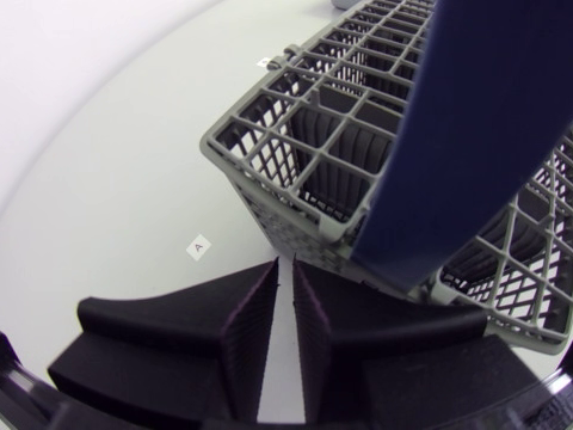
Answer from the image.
viewer distance to the spot at pixel [186, 268] - 20cm.
viewer distance to the spot at pixel [173, 395] - 3cm.
the spot at pixel [289, 16] depth (from camera) - 35cm.
